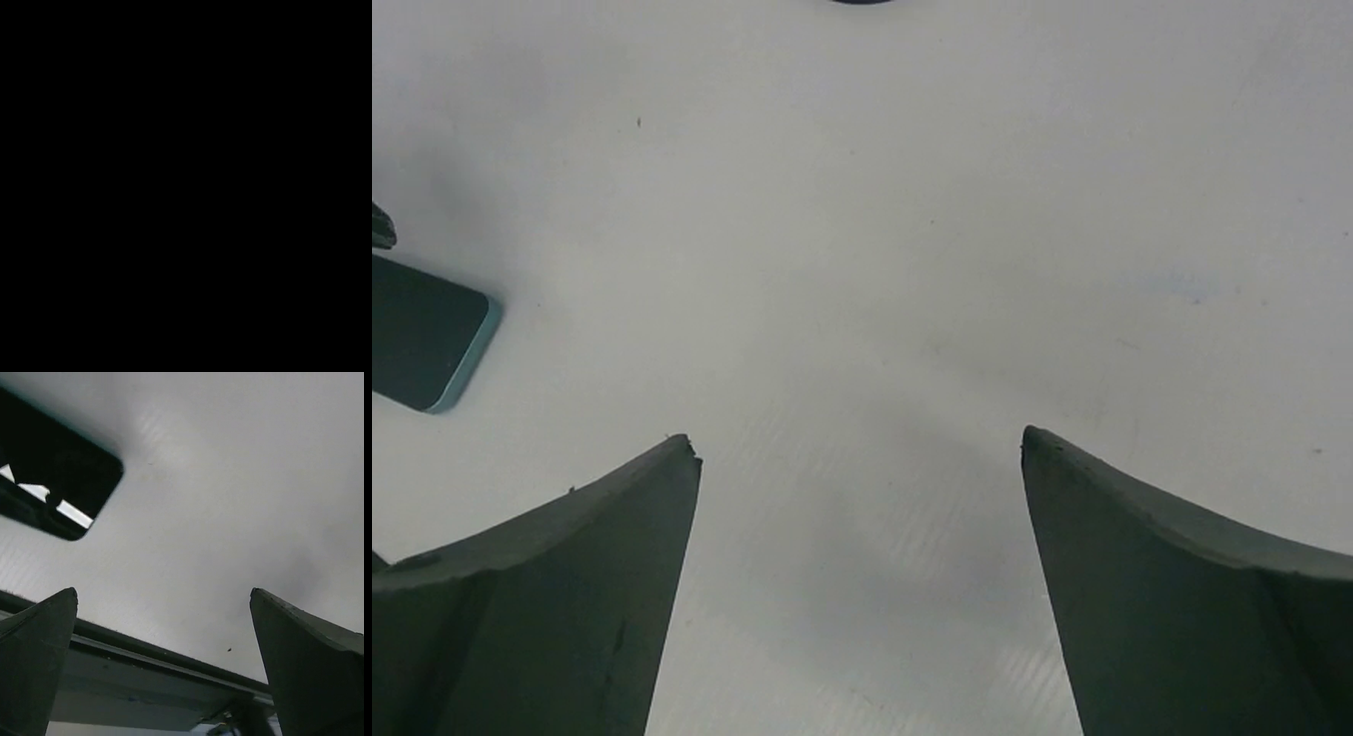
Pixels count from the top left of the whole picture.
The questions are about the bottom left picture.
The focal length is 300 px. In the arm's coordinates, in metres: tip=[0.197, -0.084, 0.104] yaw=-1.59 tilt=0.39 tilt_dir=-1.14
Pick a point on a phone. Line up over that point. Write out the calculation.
Phone: pixel (20, 474)
Spot straight below the gripper: (119, 501)
Offset right in the image ≈ -0.059 m
Offset up in the image ≈ 0.031 m
Image right, in the arm's axes = (cos(yaw), sin(yaw)) = (cos(-1.59), sin(-1.59)) = (-0.019, -1.000)
Image up, in the arm's axes = (-sin(yaw), cos(yaw)) = (1.000, -0.019)
Move = offset right × image right + offset up × image up = -0.059 × (-0.019, -1.000) + 0.031 × (1.000, -0.019) = (0.032, 0.058) m
New position = tip + move = (0.197, -0.084) + (0.032, 0.058) = (0.229, -0.026) m
Length of the move = √(0.032² + 0.058²) = 0.066 m
Already lined up (within 0.02 m)? 0.066 ≥ 0.02, so no
